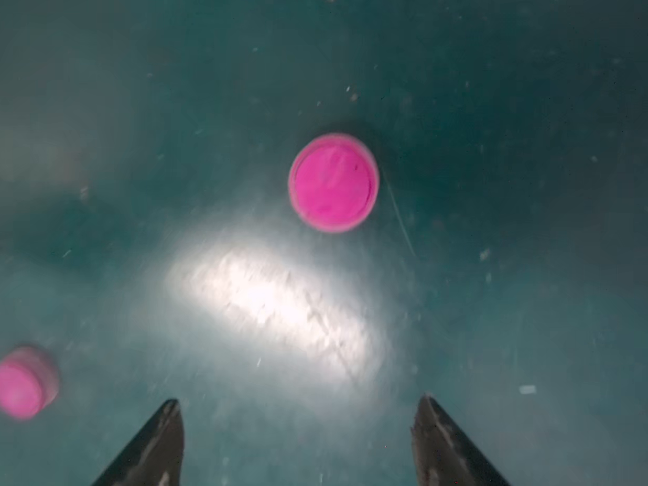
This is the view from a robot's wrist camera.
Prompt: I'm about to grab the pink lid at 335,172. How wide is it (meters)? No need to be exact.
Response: 0.03 meters.

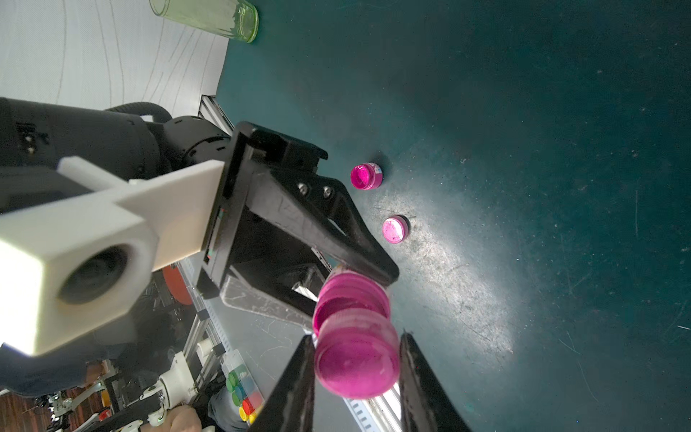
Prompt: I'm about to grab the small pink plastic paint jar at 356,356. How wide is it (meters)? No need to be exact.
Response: 0.03 meters.

